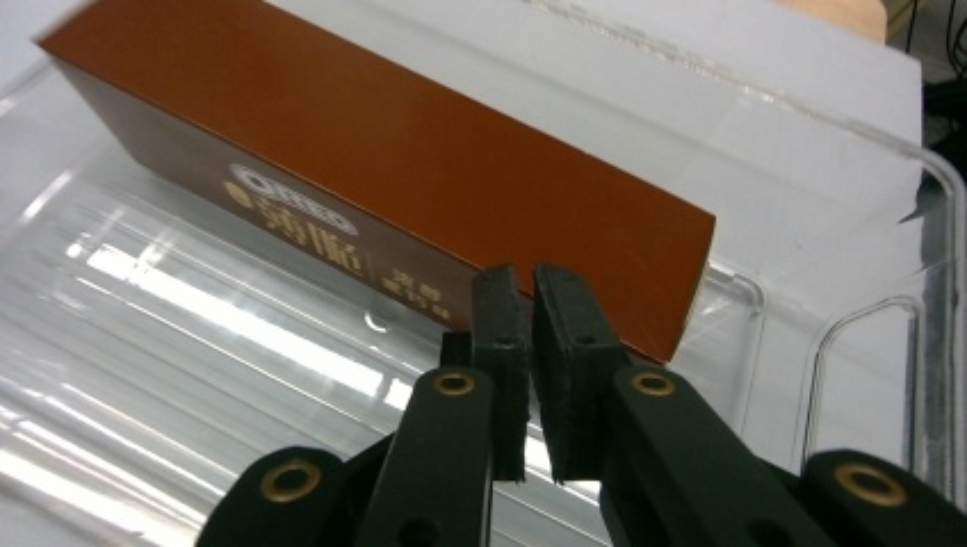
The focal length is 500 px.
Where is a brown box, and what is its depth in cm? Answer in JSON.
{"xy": [391, 176], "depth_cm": 12.1}
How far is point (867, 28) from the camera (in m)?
0.310
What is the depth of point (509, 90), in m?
0.223
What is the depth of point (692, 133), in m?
0.225
